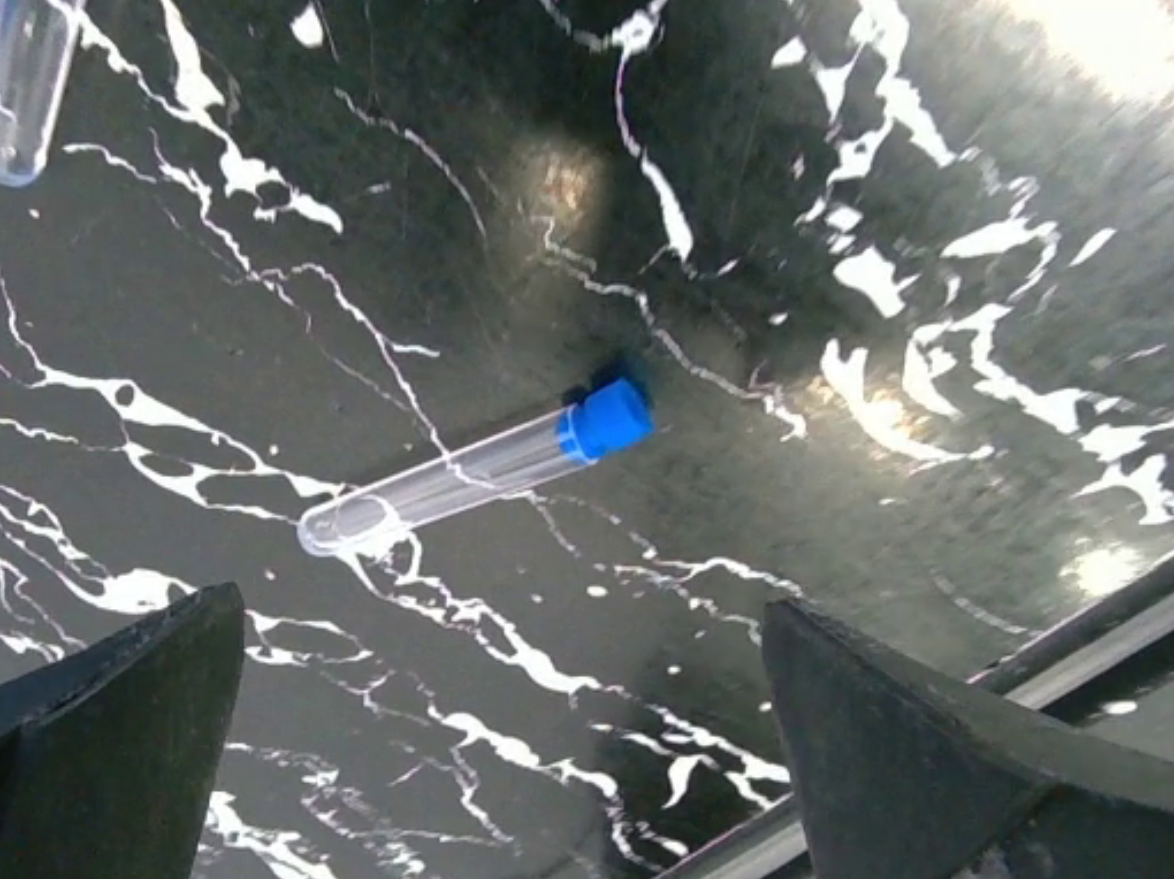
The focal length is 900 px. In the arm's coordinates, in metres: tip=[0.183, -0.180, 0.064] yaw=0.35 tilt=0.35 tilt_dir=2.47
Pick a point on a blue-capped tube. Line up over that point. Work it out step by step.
Blue-capped tube: pixel (567, 440)
Where the gripper would land: (554, 456)
Error right in the image ≈ 0.004 m
Error up in the image ≈ 0.007 m
Image right, in the arm's axes = (cos(yaw), sin(yaw)) = (cos(0.35), sin(0.35)) = (0.939, 0.343)
Image up, in the arm's axes = (-sin(yaw), cos(yaw)) = (-0.343, 0.939)
Move = error right × image right + error up × image up = 0.004 × (0.939, 0.343) + 0.007 × (-0.343, 0.939) = (0.001, 0.008) m
New position = tip + move = (0.183, -0.180) + (0.001, 0.008) = (0.184, -0.172) m
Length of the move = √(0.001² + 0.008²) = 0.008 m
Lined up to begin with (within 0.02 m)? 0.008 < 0.02, so yes
